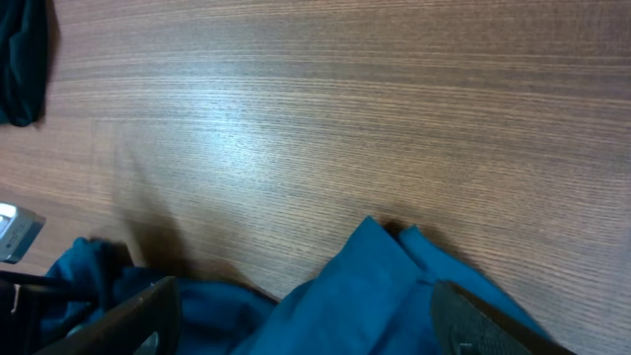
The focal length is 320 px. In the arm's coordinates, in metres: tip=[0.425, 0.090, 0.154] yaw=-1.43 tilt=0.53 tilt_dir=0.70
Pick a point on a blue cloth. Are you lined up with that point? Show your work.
Blue cloth: pixel (356, 312)
Spot straight below the gripper: (372, 229)
Gap right in the image ≈ -0.010 m
Gap up in the image ≈ -0.057 m
Image right, in the arm's axes = (cos(yaw), sin(yaw)) = (cos(-1.43), sin(-1.43)) = (0.140, -0.990)
Image up, in the arm's axes = (-sin(yaw), cos(yaw)) = (0.990, 0.140)
Move = gap right × image right + gap up × image up = -0.010 × (0.140, -0.990) + (-0.057) × (0.990, 0.140) = (-0.058, 0.002) m
Target = tip + move = (0.425, 0.090) + (-0.058, 0.002) = (0.367, 0.092) m
Distance to move = √((-0.058)² + 0.002²) = 0.058 m
Lined up (within 0.02 m)? 0.058 ≥ 0.02, so no
